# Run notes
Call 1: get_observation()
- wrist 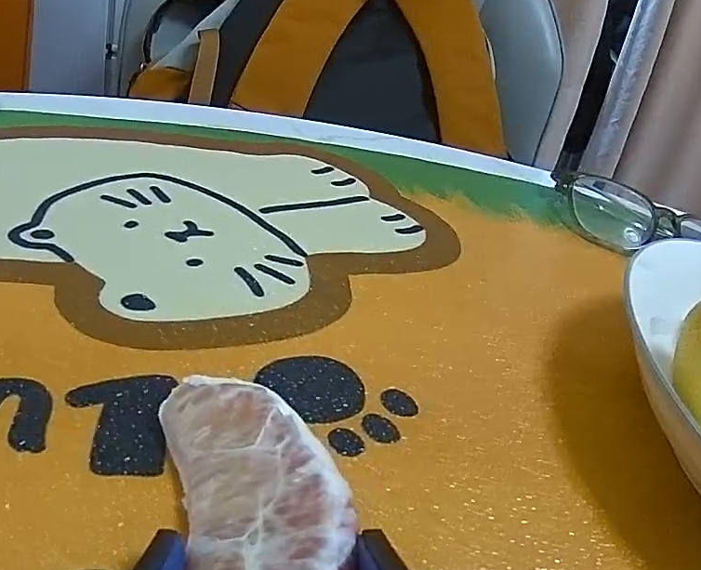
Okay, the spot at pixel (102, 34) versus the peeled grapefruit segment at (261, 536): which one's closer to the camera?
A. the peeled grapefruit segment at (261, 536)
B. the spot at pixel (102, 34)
A
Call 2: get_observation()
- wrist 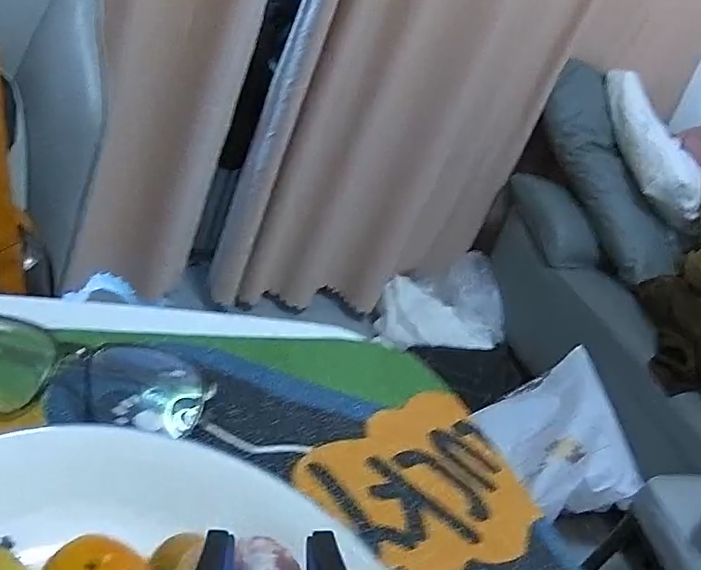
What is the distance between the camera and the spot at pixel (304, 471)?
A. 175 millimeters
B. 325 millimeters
B
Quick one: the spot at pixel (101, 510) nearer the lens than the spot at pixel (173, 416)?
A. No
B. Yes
B
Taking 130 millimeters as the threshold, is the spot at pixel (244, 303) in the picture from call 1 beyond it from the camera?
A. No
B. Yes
B
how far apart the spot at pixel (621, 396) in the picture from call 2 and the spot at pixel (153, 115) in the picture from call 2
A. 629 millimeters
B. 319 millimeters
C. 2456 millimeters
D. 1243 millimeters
D
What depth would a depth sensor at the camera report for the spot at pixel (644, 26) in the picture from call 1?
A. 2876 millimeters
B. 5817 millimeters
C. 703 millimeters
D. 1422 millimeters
D
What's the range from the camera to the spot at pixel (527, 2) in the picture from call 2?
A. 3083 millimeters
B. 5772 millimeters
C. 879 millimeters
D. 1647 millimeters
D
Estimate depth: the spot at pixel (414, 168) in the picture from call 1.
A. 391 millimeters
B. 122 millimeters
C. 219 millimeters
A
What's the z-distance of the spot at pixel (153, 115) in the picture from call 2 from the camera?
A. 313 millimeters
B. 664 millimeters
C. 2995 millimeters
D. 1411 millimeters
D
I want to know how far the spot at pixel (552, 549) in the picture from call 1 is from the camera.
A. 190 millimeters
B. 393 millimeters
A
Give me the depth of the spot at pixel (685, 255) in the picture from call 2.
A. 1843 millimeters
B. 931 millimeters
A
